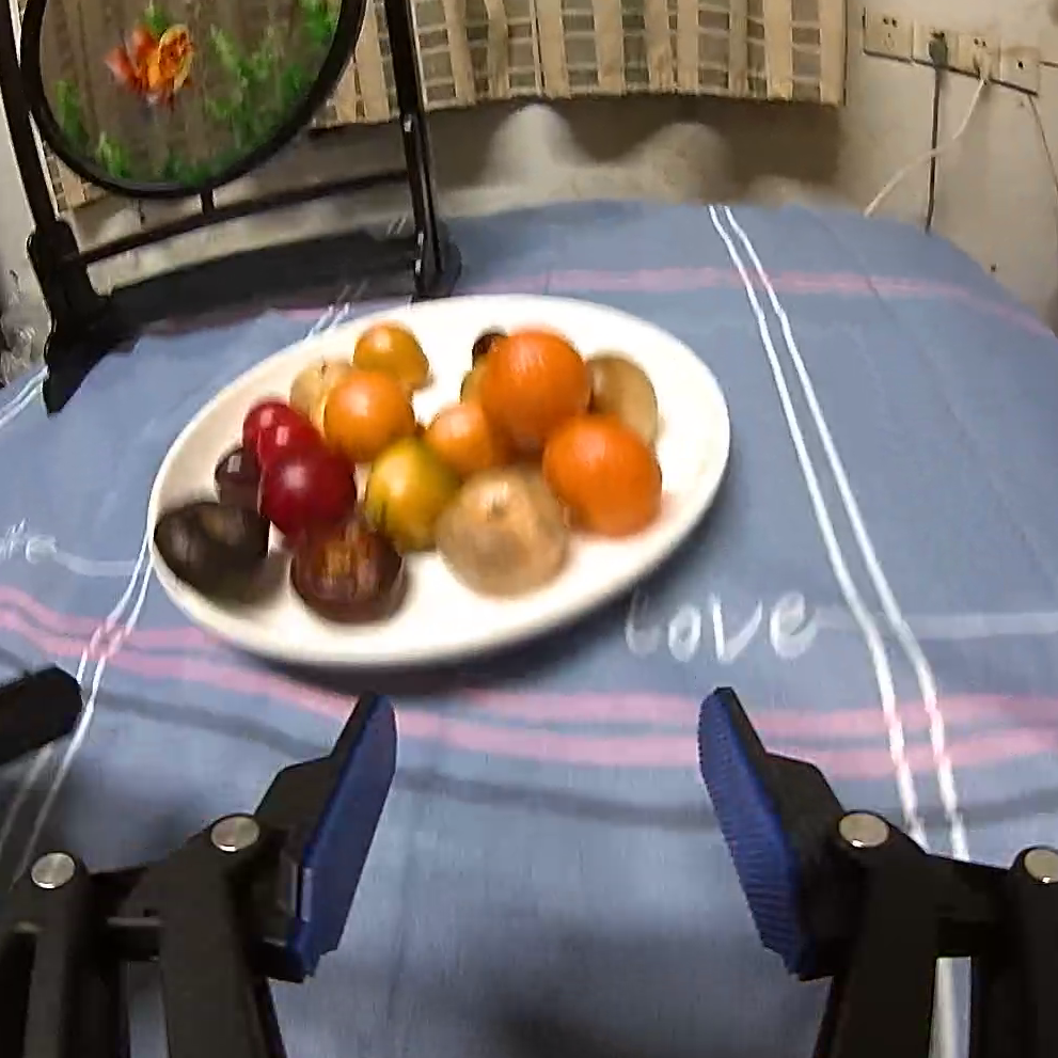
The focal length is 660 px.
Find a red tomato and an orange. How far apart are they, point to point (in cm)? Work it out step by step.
Red tomato: pixel (306, 489), depth ≈ 23.3 cm
Orange: pixel (598, 464), depth ≈ 22.4 cm
Offset in the image plane ≈ 10.8 cm
Depth offset = 23.3 - 22.4 = 0.9 cm
Straight-line distance = √(offset in the image plane² + depth offset²) = √(10.8² + 0.9²) = 10.8 cm
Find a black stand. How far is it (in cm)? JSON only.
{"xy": [93, 325], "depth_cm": 45.5}
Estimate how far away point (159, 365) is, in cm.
42.6
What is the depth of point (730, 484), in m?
0.265
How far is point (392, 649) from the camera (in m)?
0.181
